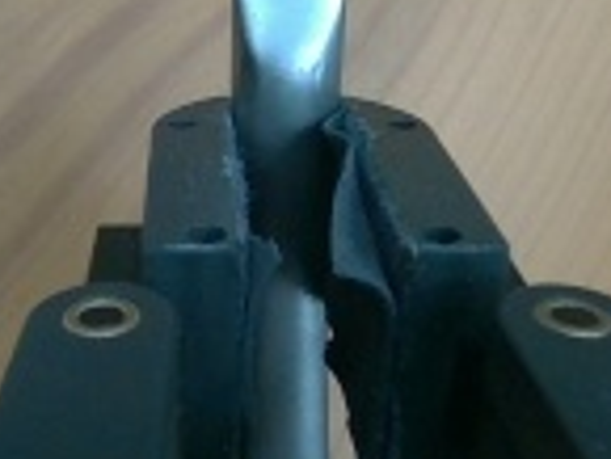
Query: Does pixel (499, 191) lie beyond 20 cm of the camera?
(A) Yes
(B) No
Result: (B)
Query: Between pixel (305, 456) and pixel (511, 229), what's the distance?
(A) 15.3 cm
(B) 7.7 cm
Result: (B)
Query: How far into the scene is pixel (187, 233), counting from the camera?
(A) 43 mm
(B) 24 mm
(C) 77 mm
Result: (C)
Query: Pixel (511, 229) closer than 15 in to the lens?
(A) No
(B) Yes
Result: (B)
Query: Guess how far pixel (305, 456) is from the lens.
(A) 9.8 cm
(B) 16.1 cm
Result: (A)
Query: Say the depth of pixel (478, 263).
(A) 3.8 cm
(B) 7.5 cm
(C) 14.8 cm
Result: (B)
